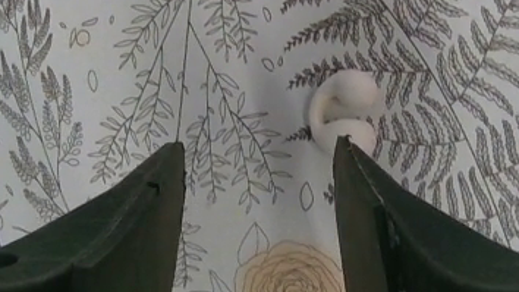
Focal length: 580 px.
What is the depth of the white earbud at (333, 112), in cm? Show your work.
Physical span ≈ 2.0 cm
Edges: (308, 112), (368, 112)
Span in pixels = 368 - 308 = 60 px
Distance from the camera = focal length × physical span / span in pixels = 580 × 2.0 / 60 = 19.3 cm
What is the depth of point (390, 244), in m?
0.085
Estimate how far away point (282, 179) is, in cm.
19.6
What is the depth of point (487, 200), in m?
0.178
